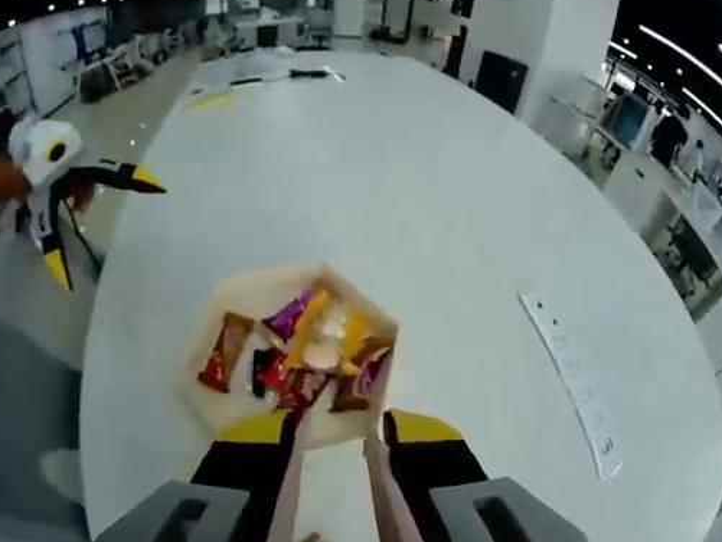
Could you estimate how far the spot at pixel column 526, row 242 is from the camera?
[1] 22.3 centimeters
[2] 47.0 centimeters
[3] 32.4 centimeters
2
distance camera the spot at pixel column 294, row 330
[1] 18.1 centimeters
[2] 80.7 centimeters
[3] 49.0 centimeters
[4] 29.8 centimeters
4
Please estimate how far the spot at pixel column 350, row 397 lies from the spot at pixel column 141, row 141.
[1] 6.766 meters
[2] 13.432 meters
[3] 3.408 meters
3
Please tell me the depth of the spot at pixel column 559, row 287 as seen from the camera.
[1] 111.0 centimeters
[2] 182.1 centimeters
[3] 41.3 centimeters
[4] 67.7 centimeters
3
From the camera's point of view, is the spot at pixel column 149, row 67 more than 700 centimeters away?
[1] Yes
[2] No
2
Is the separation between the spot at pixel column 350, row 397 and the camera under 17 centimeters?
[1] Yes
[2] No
2
